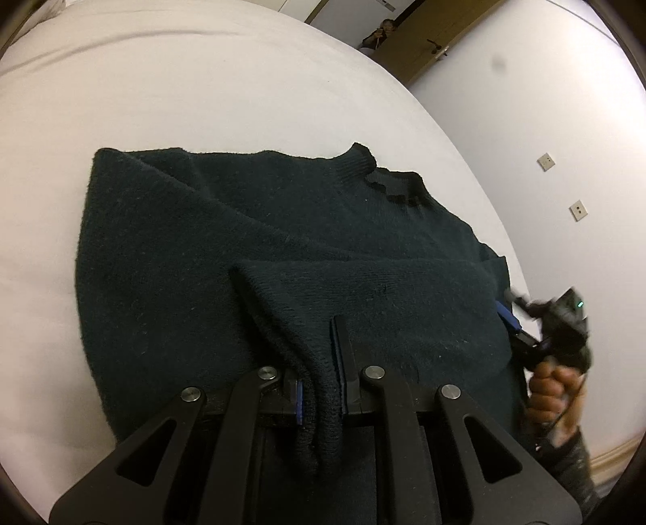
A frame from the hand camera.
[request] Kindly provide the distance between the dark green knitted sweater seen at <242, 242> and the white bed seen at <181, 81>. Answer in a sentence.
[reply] A string stretched from the dark green knitted sweater seen at <242, 242> to the white bed seen at <181, 81> would measure 172 millimeters.
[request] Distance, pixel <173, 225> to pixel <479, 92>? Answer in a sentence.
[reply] A straight line from pixel <173, 225> to pixel <479, 92> would be 2070 millimeters long.
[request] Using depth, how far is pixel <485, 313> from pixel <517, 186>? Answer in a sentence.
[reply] The distance separating pixel <485, 313> and pixel <517, 186> is roughly 1405 millimeters.
